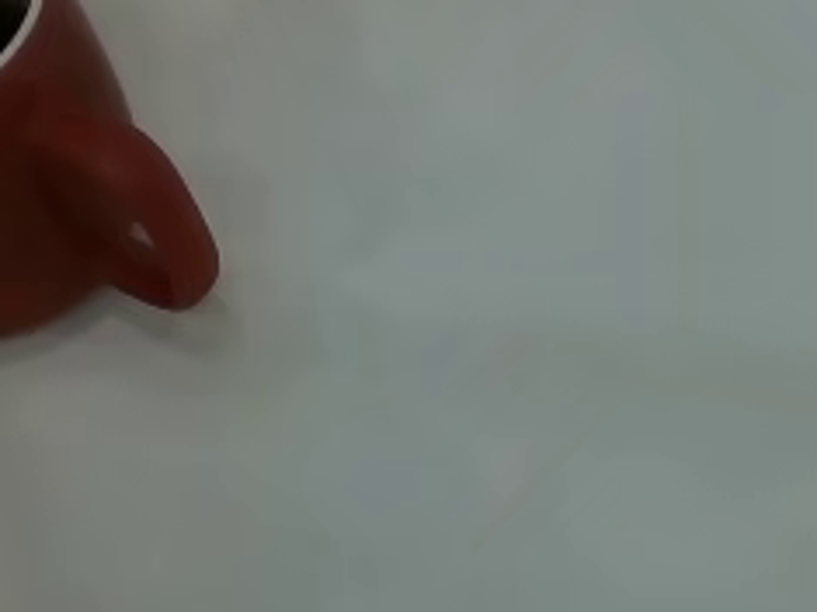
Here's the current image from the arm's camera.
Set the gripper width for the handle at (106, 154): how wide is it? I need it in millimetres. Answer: Approximately 29 mm.
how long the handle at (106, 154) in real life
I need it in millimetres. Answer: Estimated 58 mm.
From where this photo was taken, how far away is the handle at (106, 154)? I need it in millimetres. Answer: It's 527 mm away.
